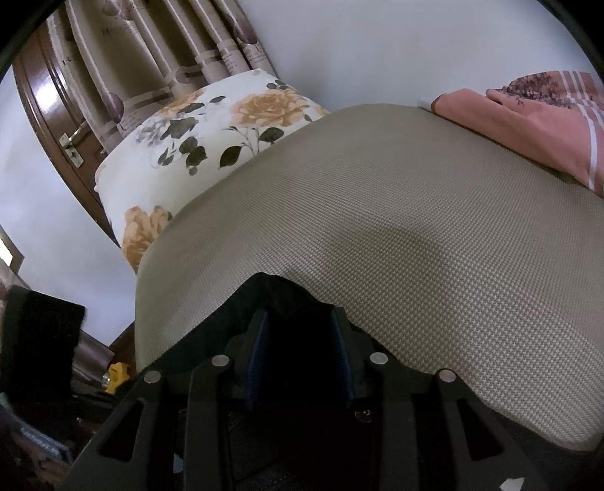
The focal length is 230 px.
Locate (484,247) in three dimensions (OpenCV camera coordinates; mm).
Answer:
(135, -6, 133)

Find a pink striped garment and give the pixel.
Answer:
[536,110]

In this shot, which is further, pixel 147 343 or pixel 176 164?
pixel 176 164

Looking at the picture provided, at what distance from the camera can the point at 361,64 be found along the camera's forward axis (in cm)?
44.8

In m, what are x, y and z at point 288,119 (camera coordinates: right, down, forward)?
(-0.027, -0.302, 0.452)

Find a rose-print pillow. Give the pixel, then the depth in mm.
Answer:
[211,125], 445 mm

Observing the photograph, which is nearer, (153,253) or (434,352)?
(434,352)

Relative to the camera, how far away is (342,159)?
292 mm

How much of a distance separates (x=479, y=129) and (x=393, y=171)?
16.6 cm

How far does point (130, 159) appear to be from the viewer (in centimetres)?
43.0

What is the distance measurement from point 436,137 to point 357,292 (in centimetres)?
25.5

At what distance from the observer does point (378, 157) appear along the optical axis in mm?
264

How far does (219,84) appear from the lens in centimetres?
50.0

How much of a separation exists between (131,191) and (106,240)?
647 millimetres

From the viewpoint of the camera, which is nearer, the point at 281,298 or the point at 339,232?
the point at 281,298

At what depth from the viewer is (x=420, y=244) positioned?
0.528ft

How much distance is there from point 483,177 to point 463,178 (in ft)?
0.077

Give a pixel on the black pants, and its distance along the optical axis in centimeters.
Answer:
(279, 298), 13.3 centimeters

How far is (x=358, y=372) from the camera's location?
7.0 cm

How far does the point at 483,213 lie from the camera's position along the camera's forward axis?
0.150 m

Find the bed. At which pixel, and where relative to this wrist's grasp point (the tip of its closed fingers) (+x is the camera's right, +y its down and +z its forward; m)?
(415, 212), offset (0.098, -0.075, 0.053)
